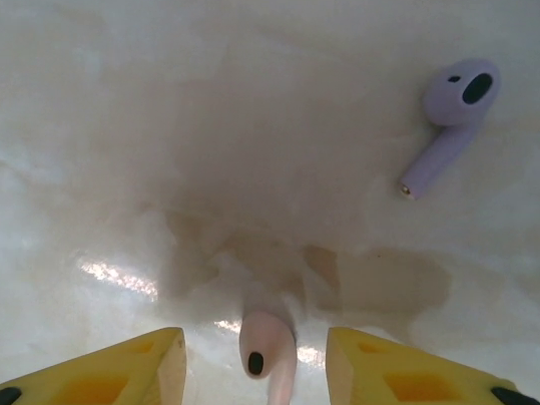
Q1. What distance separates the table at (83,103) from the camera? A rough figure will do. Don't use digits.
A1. ninety-four millimetres

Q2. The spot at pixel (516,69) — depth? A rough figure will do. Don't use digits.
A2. ninety-one millimetres

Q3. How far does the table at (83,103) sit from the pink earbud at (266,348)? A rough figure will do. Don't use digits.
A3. seventy-five millimetres

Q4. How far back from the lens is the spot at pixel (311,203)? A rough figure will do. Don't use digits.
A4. ninety-nine millimetres

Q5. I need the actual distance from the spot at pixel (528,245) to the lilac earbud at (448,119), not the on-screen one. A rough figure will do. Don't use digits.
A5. forty-one millimetres

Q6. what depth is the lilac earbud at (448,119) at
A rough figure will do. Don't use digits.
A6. eighty-six millimetres

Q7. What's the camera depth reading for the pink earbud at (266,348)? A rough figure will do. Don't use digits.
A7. ninety-seven millimetres

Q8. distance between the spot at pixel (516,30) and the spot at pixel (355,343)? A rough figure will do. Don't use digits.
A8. seventy-seven millimetres

